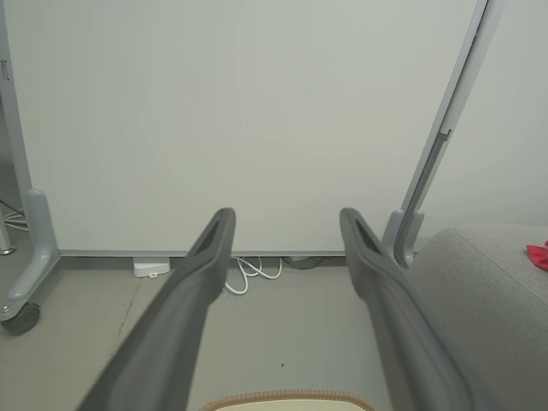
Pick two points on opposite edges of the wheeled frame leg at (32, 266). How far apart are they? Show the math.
Physical size ~ 27.4 cm
Opposite edges: (16, 334), (47, 206)
Size in the image = sqrt((47 - 16)**2 + (334 - 206)**2) = 132 px
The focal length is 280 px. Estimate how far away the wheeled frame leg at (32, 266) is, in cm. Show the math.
Depth = focal length * physical size / size in the image = 280 * 27.4 / 132 = 58.1 cm
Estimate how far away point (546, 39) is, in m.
0.703
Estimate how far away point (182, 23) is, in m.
0.529
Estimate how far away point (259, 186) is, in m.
0.721
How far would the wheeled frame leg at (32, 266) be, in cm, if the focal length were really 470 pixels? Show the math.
Depth = focal length * physical size / size in the image = 470 * 27.4 / 132 = 97.6 cm
